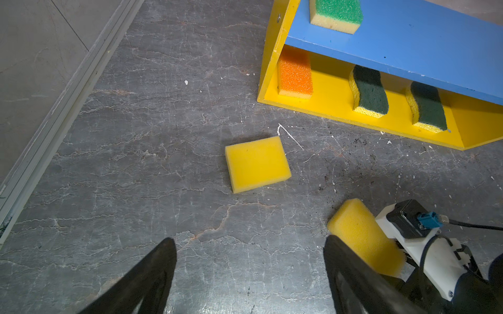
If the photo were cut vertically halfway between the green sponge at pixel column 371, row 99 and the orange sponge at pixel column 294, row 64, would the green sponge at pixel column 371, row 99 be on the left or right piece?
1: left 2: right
2: right
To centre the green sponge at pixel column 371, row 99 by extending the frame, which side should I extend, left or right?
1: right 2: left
1: right
